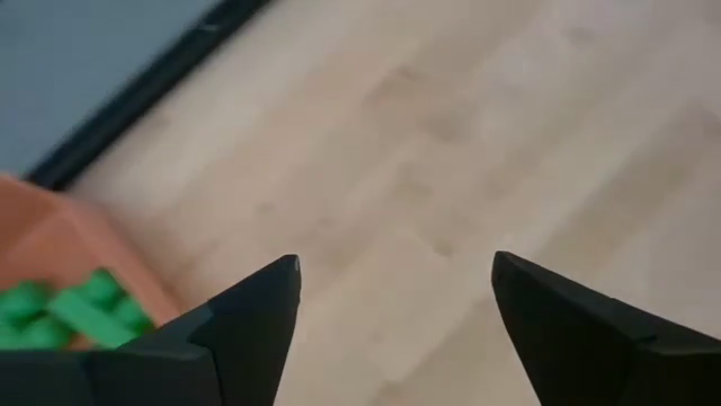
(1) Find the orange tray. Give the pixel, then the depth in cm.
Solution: 56,241, 29 cm
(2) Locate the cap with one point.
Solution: Not in frame.
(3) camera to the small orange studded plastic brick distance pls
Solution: Not visible.
